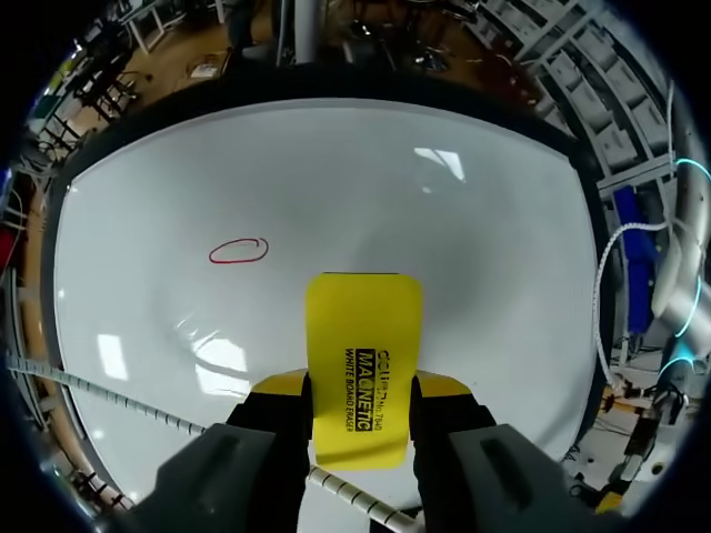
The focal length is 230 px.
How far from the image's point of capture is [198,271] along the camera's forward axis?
0.159m

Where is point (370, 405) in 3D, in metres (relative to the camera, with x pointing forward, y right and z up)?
(0.087, 0.004, -0.056)

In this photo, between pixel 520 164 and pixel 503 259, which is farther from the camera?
pixel 520 164

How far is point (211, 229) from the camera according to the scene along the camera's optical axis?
0.163m

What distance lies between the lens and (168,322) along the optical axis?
0.149m

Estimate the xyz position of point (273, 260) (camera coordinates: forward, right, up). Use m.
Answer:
(0.170, -0.067, 0.009)

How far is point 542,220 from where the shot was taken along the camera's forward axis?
0.221 m

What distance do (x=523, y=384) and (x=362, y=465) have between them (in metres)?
0.219

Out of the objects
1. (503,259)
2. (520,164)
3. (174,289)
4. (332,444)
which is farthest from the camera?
(520,164)

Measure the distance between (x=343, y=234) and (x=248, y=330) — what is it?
0.347 feet

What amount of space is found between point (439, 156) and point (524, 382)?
26.5 cm

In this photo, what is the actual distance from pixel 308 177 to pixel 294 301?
10.1 cm

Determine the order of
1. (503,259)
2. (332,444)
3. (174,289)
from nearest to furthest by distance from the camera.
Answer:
(332,444) → (174,289) → (503,259)

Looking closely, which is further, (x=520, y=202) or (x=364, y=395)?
(x=520, y=202)

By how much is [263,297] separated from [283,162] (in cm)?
11.3

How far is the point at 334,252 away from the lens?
0.178 meters

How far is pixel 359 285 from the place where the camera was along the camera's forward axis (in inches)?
3.63

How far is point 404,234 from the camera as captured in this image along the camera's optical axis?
0.188 meters

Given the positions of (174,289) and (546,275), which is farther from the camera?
(546,275)

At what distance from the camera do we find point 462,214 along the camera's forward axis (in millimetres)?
199

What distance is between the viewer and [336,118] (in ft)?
0.618

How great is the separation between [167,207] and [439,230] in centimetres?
25.3

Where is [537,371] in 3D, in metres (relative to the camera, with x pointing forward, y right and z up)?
(0.202, 0.209, -0.118)
